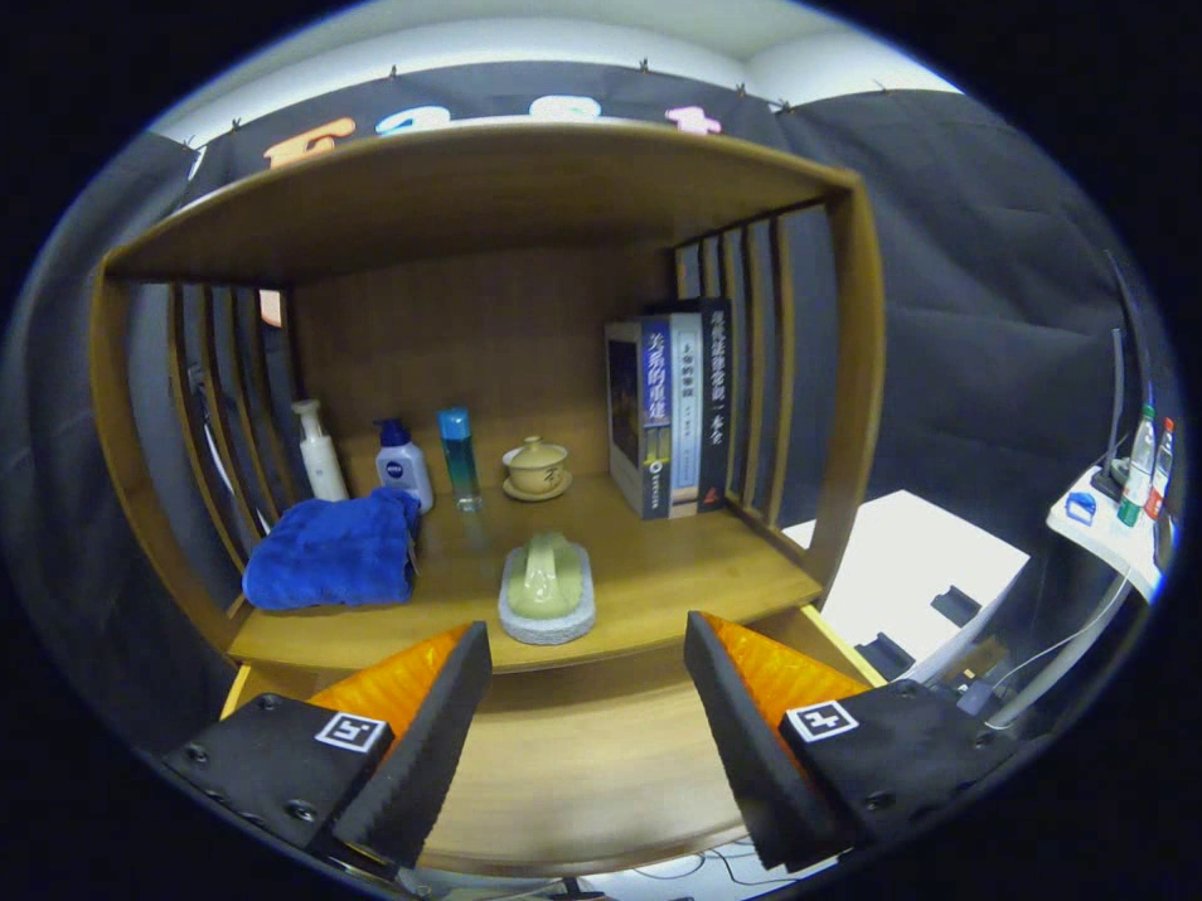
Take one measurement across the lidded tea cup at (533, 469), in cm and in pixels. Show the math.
True span ≈ 8.2 cm
Opposite edges: (505, 467), (569, 472)
Apparent span = √((569 − 505)² + (472 − 467)²) = 64 px
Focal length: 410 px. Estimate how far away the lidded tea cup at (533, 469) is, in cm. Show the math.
Depth = focal length × true span ÷ apparent span = 410 × 8.2 ÷ 64 = 52.5 cm
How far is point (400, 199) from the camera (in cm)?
23.6
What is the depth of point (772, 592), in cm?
31.6
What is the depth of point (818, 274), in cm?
101.5
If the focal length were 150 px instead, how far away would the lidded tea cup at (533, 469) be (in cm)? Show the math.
Depth = focal length × true span ÷ apparent span = 150 × 8.2 ÷ 64 = 19.2 cm
